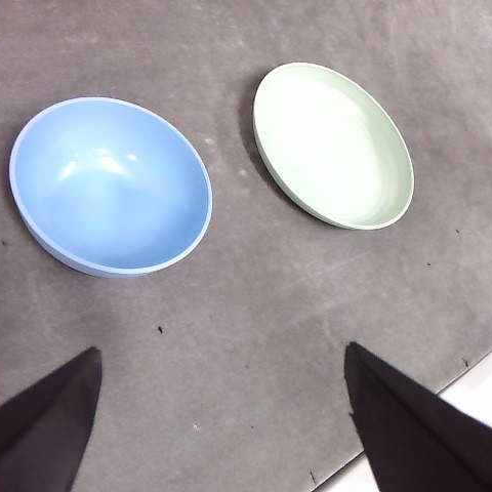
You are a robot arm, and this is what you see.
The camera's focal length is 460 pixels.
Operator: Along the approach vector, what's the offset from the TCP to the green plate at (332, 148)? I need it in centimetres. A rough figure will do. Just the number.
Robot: 41
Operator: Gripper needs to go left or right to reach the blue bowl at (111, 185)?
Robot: left
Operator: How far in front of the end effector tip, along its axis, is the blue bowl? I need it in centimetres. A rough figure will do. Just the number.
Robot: 25
